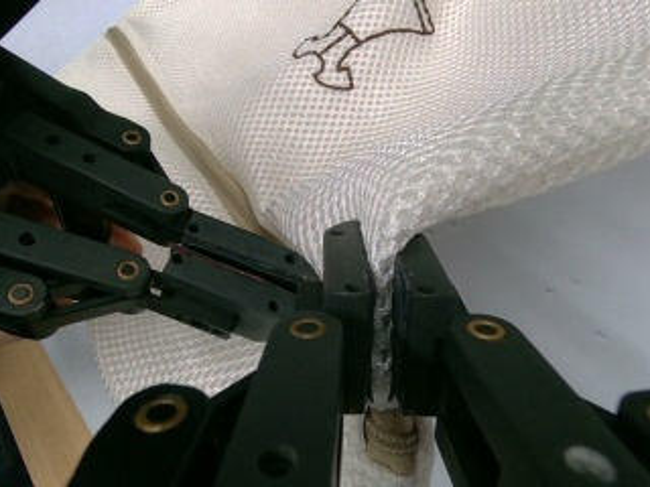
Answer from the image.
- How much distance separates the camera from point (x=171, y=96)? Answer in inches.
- 10.8 in
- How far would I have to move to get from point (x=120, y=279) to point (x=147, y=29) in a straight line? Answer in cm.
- 26.7 cm
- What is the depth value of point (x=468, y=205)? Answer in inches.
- 4.2 in
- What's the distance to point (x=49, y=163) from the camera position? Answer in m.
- 0.130 m
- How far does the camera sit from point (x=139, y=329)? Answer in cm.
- 20.1 cm
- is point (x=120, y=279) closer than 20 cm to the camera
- Yes
